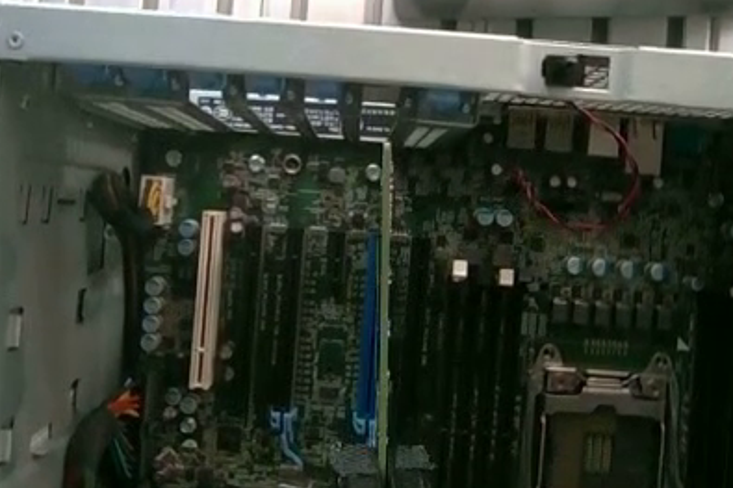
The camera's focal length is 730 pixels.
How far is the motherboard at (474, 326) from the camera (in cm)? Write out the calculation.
Actual size ≈ 28.1 cm
Endpoints: (143, 315), (710, 334)
Size in the image = √((710 - 143)² + (334 - 315)²) = 567 px
Distance = focal length × actual size / size in the image = 730 × 28.1 / 567 = 36.2 cm
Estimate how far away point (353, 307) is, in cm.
36.5
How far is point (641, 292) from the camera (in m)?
0.361
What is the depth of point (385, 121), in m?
0.283
